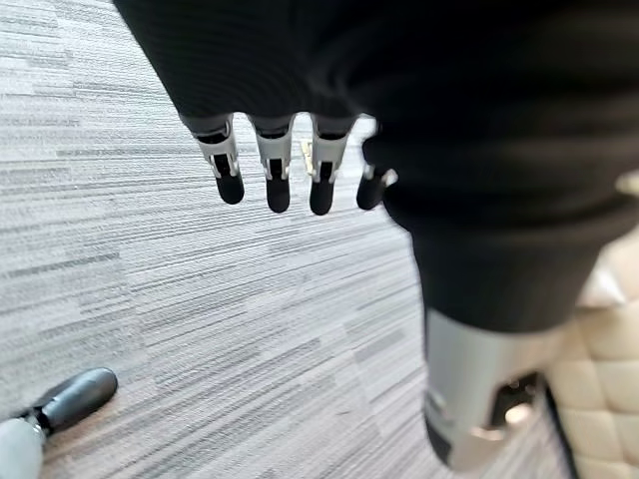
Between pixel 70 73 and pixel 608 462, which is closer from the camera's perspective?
pixel 70 73

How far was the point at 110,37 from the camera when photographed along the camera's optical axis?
0.63 m

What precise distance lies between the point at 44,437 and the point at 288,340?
0.42m

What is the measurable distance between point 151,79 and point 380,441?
3.272 ft

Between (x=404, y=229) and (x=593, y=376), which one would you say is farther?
(x=593, y=376)

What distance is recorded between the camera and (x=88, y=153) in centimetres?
57.3

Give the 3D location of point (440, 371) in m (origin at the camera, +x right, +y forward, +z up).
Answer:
(0.028, 0.077, -0.028)

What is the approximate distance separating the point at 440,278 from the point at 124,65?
814 mm

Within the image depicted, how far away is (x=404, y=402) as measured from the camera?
0.88m

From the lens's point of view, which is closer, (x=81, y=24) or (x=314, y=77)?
(x=314, y=77)

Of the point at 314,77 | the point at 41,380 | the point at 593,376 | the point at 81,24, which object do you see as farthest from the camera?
the point at 593,376

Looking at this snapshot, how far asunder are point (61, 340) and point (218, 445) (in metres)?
0.33

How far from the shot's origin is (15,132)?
52.1cm

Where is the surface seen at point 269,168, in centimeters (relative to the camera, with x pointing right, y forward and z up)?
(-2.8, 15.3, 4.4)

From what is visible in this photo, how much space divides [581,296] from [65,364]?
66.1 cm

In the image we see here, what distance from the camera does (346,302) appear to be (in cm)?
83.5

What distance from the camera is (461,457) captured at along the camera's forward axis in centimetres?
9.0

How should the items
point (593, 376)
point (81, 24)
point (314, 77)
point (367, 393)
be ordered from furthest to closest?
point (593, 376)
point (367, 393)
point (81, 24)
point (314, 77)

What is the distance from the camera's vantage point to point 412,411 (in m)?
0.89

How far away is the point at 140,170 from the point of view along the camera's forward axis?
2.016 feet

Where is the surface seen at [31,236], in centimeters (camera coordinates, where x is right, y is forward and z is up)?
(-48.0, 51.0, 3.6)

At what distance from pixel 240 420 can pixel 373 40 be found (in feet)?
2.32

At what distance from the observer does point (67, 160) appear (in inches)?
21.83
